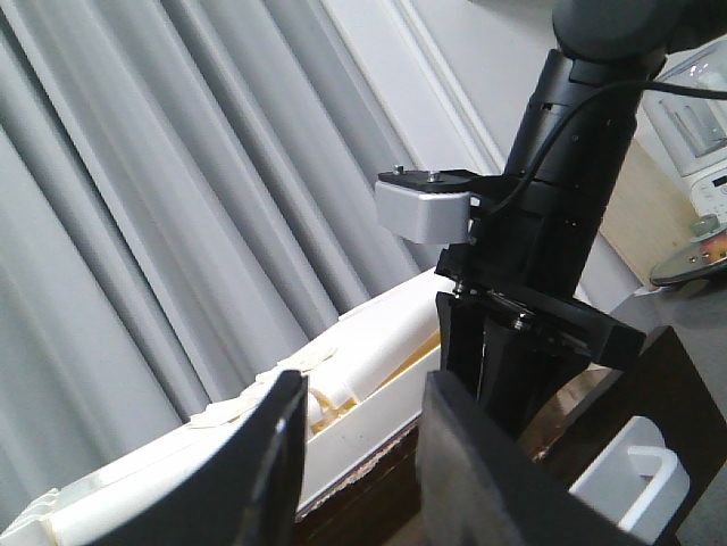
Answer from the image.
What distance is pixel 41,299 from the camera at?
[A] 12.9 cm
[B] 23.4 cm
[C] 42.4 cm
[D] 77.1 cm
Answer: D
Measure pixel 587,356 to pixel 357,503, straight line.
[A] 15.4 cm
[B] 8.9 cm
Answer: A
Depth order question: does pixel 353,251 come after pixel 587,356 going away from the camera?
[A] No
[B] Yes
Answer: B
